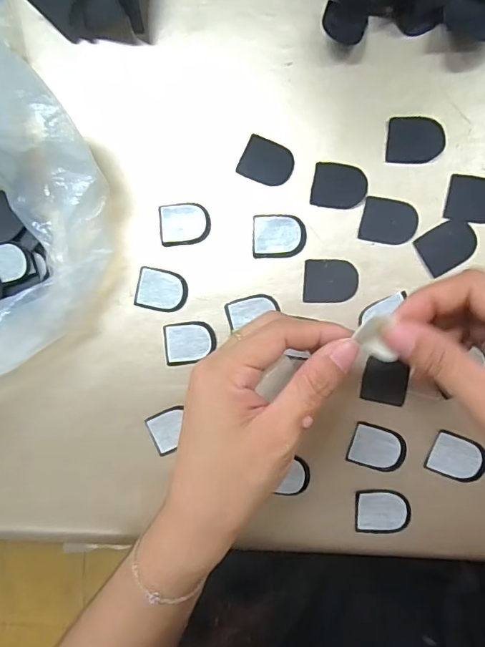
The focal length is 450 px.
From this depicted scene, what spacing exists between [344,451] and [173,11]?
31.0cm

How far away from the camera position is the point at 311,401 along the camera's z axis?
0.205 metres

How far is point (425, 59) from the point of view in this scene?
0.912ft

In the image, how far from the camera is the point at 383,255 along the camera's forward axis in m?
0.284

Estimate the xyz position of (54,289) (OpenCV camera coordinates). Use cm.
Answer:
(-12.2, -2.2, 28.9)

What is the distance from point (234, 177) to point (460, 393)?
18.9 cm

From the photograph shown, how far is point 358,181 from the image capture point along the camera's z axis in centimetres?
28.4

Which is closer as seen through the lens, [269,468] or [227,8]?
[269,468]

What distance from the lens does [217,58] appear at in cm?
29.3

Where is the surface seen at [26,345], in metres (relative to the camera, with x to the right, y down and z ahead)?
(-0.144, 0.015, 0.298)

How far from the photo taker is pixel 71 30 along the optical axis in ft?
0.974

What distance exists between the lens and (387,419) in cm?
28.3

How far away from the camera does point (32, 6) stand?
297 mm

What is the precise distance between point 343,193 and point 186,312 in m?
0.127

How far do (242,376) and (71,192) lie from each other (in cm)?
15.7

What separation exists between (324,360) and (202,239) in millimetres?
132

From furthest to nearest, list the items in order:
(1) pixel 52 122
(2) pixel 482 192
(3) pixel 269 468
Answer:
1. (2) pixel 482 192
2. (1) pixel 52 122
3. (3) pixel 269 468

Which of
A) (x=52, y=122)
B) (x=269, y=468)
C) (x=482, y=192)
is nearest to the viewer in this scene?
(x=269, y=468)

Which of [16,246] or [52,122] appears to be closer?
[52,122]

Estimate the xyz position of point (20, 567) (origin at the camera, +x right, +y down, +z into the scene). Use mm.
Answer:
(-581, 639, 1170)

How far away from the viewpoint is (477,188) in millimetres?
276

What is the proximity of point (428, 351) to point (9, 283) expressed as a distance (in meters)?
0.260

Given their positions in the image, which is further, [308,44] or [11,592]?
[11,592]
